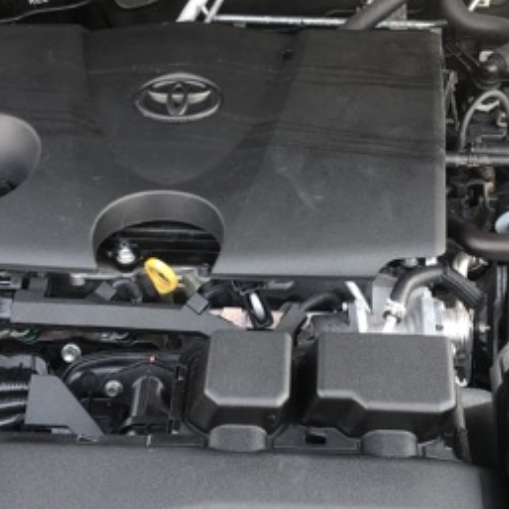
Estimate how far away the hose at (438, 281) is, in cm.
91.9
